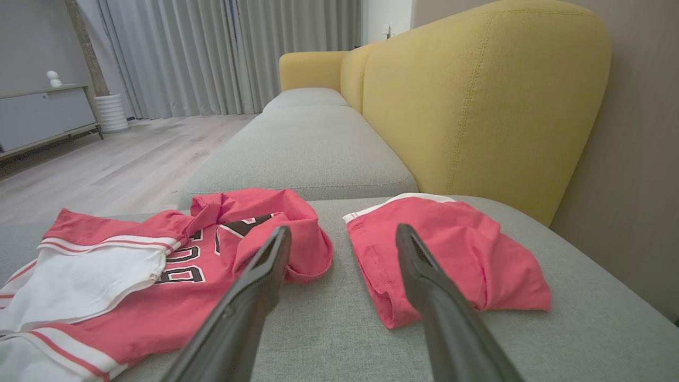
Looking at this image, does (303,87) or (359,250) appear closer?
(359,250)

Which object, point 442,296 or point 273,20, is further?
point 273,20

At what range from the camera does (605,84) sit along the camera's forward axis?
46.0 cm

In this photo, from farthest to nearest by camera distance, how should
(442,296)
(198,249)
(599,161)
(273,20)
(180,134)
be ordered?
(273,20) → (180,134) → (599,161) → (198,249) → (442,296)

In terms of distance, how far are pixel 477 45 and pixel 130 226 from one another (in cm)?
59.7

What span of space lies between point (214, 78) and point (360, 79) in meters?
2.54

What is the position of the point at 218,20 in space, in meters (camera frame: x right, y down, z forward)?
(-1.402, -2.214, 2.939)

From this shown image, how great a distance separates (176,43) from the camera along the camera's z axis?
3005mm

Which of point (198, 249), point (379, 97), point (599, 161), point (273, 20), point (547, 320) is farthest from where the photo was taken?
point (273, 20)

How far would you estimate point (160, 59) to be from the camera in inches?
119.58

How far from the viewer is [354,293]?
24.0 centimetres

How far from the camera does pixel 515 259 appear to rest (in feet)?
0.79

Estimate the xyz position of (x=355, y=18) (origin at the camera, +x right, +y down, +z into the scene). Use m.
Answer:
(0.184, -2.290, 3.045)

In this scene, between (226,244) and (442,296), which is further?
(226,244)

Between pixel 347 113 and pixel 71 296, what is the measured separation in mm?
1169

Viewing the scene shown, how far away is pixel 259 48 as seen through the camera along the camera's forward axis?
3.11m

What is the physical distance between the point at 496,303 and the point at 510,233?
0.584 feet

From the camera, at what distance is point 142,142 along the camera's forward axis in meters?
2.29

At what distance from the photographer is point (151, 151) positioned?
79.24 inches

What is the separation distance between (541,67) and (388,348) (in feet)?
1.75

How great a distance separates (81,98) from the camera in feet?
7.17

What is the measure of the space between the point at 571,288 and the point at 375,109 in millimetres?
1033

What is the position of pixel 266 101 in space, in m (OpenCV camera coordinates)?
(-0.962, -1.449, 3.384)
